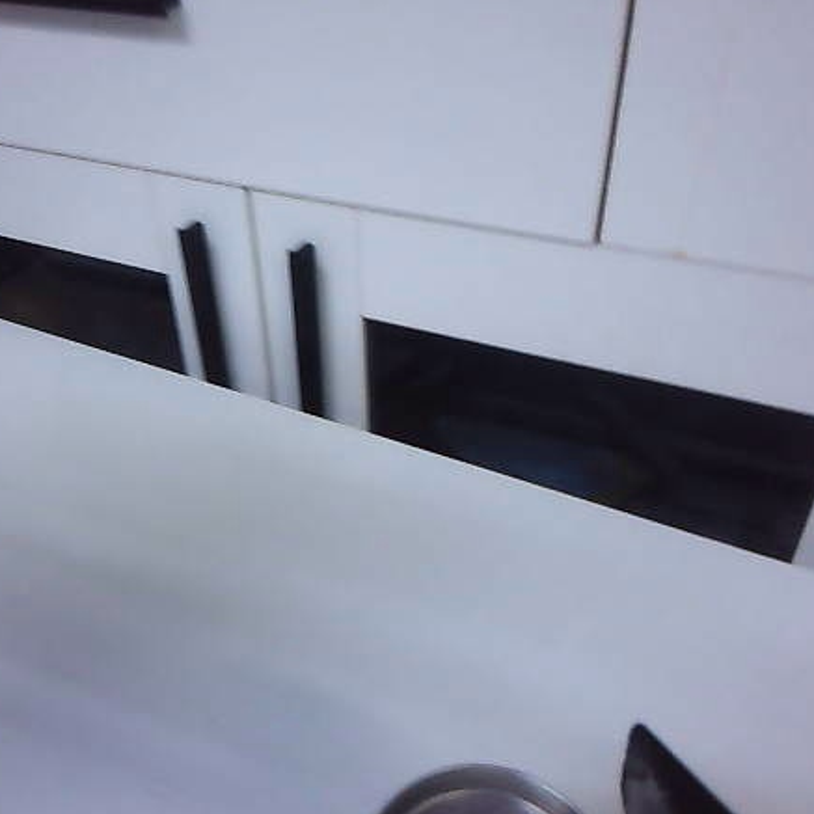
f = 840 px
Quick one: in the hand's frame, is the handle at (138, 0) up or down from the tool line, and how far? 28 mm up
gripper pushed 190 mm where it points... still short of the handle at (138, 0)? yes
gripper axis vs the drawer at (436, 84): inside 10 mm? no
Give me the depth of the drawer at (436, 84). 402 mm
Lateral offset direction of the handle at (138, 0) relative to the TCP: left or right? left
